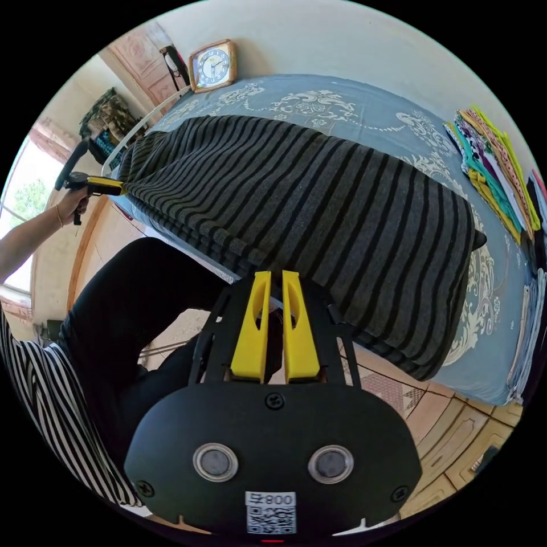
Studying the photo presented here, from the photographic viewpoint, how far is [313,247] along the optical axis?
5.70 inches

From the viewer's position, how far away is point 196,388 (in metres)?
0.045

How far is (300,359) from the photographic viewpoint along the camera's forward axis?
64mm

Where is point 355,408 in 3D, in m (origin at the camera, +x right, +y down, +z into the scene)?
(0.027, 0.045, 0.040)

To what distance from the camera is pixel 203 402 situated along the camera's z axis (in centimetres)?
4.2

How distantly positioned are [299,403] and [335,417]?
1.3 centimetres

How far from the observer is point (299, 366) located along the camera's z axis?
2.45 inches

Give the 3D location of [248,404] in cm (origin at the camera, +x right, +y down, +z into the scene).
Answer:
(-0.9, 4.2, 4.3)

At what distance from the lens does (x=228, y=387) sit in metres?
0.047

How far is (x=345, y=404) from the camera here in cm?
4.2

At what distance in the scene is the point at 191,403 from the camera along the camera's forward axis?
4.1 cm

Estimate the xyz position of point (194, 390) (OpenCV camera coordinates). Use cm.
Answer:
(-2.9, 4.0, 4.5)

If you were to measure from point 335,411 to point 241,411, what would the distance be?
3.1cm

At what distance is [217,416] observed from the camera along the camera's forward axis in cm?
3.9

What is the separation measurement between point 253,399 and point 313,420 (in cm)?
2.1
